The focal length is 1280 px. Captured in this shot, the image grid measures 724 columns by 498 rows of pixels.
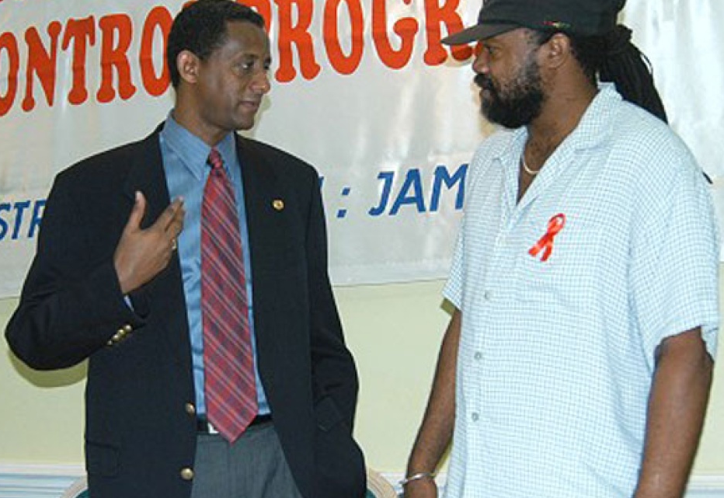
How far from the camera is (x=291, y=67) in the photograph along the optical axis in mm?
3002

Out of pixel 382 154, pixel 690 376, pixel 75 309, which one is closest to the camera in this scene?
pixel 690 376

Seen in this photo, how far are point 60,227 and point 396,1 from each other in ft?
3.41

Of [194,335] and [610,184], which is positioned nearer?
[610,184]

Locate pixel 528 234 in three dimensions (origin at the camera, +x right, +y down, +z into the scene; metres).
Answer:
(0.24, -0.02, 1.82)

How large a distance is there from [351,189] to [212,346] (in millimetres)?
902

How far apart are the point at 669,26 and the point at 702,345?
43.7 inches

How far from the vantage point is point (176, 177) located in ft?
7.41

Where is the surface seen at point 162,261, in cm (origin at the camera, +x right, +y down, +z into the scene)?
(-32, 2, 204)

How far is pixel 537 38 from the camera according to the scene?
74.3 inches

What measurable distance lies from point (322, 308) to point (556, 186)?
668mm

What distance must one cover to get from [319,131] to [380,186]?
0.21 metres

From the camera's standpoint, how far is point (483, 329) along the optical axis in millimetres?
1821

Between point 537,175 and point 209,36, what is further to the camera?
point 209,36

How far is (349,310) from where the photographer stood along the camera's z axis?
2988 mm

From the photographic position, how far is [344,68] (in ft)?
9.64

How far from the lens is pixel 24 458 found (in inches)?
133

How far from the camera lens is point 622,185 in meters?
1.74

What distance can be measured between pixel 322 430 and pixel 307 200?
438 mm

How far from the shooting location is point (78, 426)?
3302mm

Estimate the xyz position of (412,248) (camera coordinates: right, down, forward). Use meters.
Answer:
(0.11, 0.00, 2.85)

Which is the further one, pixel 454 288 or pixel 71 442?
pixel 71 442

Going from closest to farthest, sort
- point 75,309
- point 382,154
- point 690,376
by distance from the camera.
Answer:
point 690,376 < point 75,309 < point 382,154
